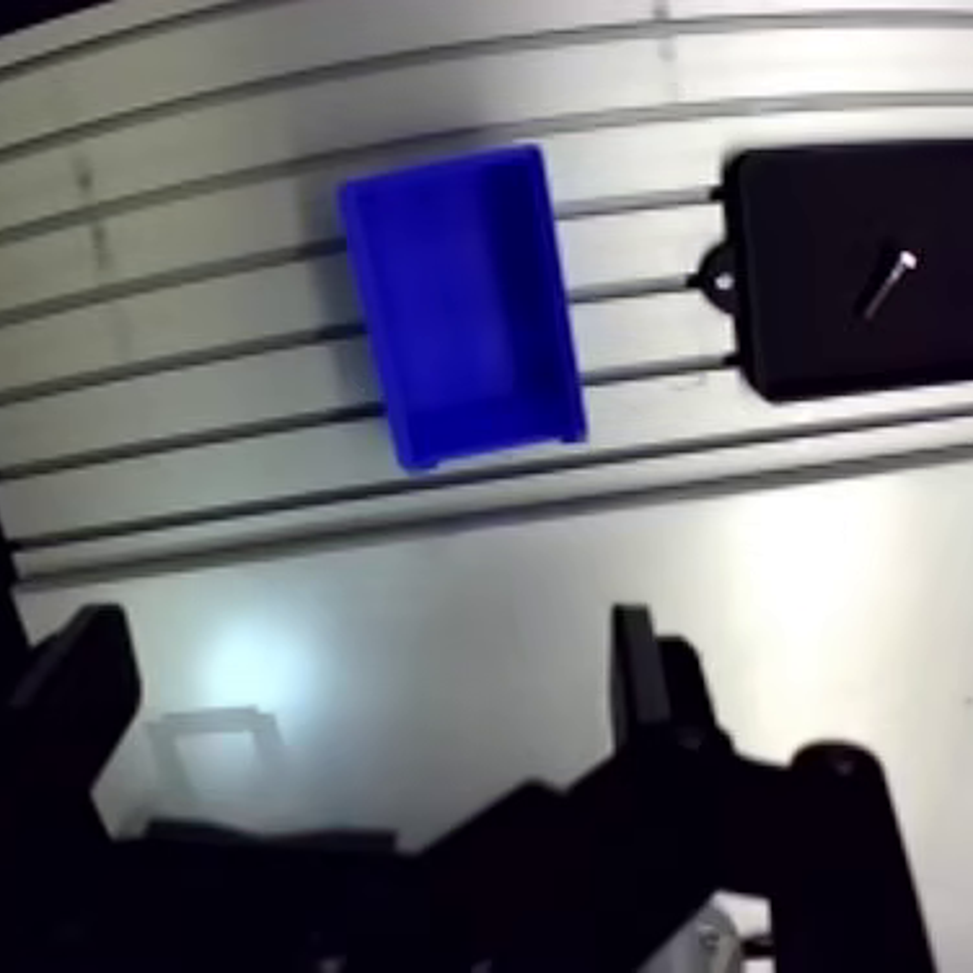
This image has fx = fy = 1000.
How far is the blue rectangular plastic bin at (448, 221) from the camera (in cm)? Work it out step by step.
True span ≈ 16.5 cm
Edges: (437, 163), (491, 448)
Span in the image = √((491 − 437)² + (448 − 163)²) = 290 px
Distance from the camera = focal length × true span ÷ span in the image = 1000 × 16.5 ÷ 290 = 56.9 cm
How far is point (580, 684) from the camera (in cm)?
64.6
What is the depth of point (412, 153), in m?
0.531
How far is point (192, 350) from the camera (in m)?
0.564
